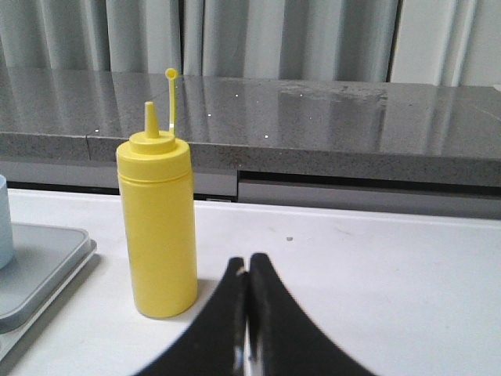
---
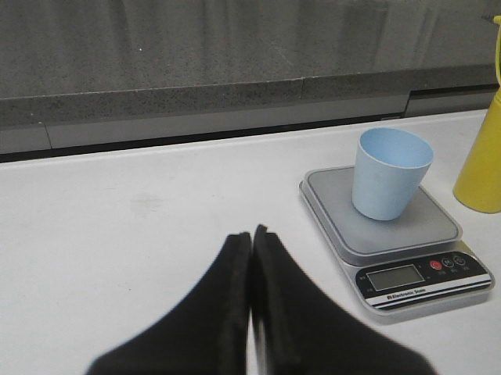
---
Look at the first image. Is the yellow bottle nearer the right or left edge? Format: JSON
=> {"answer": "left"}
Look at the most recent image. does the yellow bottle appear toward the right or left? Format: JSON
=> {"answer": "right"}
